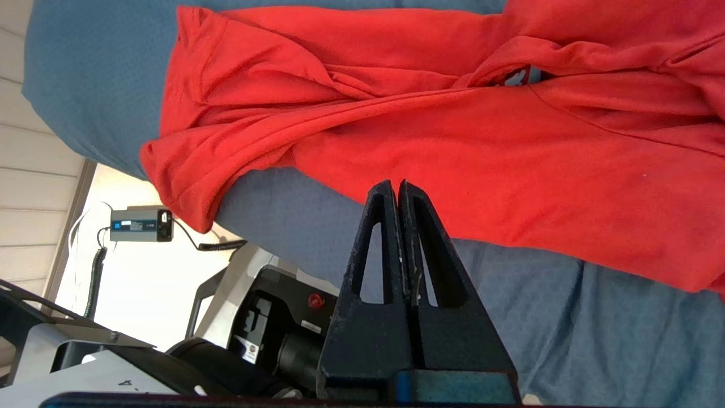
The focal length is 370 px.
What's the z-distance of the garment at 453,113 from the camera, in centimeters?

24.1 centimeters

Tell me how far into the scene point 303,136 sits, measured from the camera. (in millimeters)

269 millimeters

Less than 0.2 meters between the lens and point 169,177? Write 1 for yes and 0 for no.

0

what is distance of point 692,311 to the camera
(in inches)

8.0 inches

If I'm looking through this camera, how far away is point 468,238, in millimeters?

241 millimeters

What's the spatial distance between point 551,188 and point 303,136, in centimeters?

17.0 centimeters

